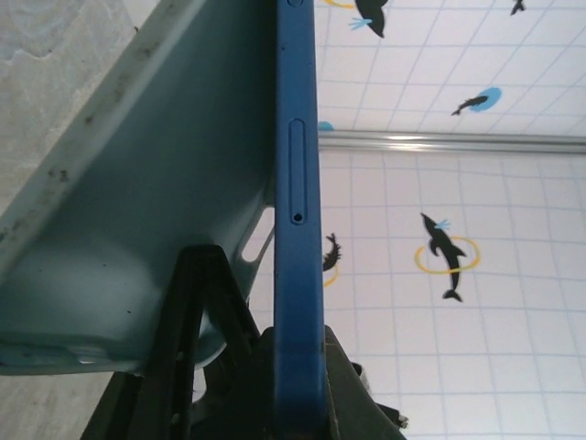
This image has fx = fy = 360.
**Question:** Please report the distance between the lens and the spot at (x=73, y=320). Answer in a sentence.
**Answer:** The range from the camera to the spot at (x=73, y=320) is 0.082 m.

**Question:** Judging from the image, how far is the spot at (x=155, y=238) from the blue slab phone at (x=298, y=229)? Answer in a sentence.
**Answer:** The estimated distance from the blue slab phone at (x=298, y=229) to the spot at (x=155, y=238) is 0.044 m.

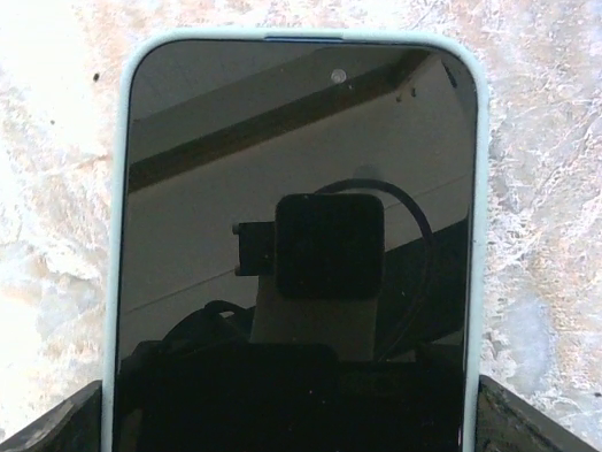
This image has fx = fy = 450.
**Question:** Please report the distance between the lens and the pale blue-green case at (x=115, y=308). Answer in a sentence.
**Answer:** The range from the camera to the pale blue-green case at (x=115, y=308) is 0.091 m.

**Question:** Judging from the image, how far is the spot at (x=483, y=244) from the phone at (x=300, y=251)? Answer in a sentence.
**Answer:** The estimated distance from the phone at (x=300, y=251) to the spot at (x=483, y=244) is 0.037 m.

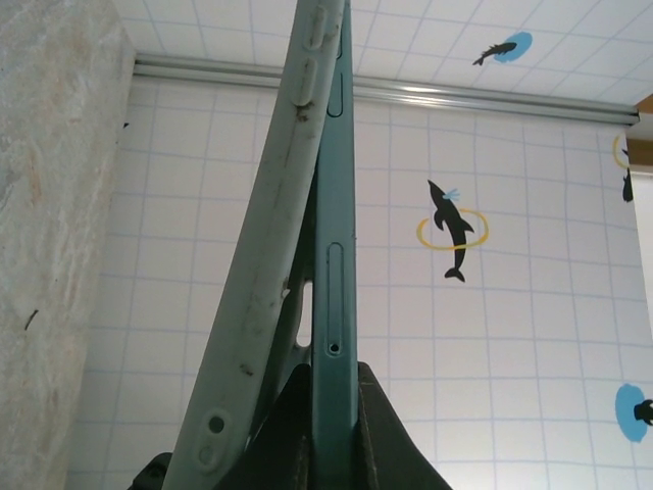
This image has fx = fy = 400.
**Question:** Please report the distance between the lens and the case at (x=267, y=245). Answer in a sentence.
**Answer:** The range from the camera to the case at (x=267, y=245) is 0.078 m.

**Question:** Judging from the image, how far is the case at (x=267, y=245) from the spot at (x=128, y=339)? Answer in a sentence.
**Answer:** The estimated distance from the spot at (x=128, y=339) to the case at (x=267, y=245) is 0.618 m.

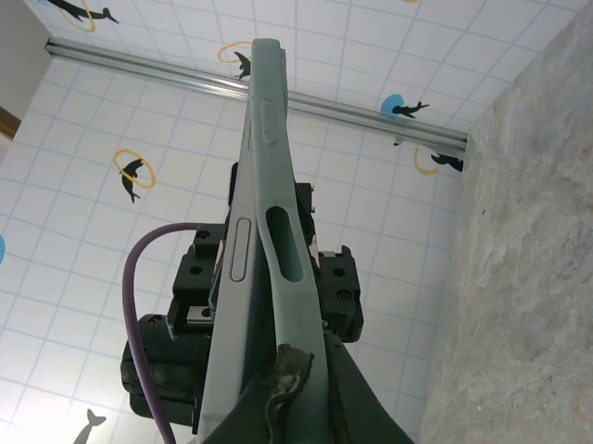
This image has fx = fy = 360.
**Question:** Please report the distance between the lens and the case wall at (x=278, y=194). Answer in a sentence.
**Answer:** The range from the camera to the case wall at (x=278, y=194) is 0.094 m.

**Question:** Judging from the image, how far is the spot at (x=368, y=220) from the case wall at (x=278, y=194)? Answer in a sentence.
**Answer:** The estimated distance from the case wall at (x=278, y=194) to the spot at (x=368, y=220) is 0.678 m.

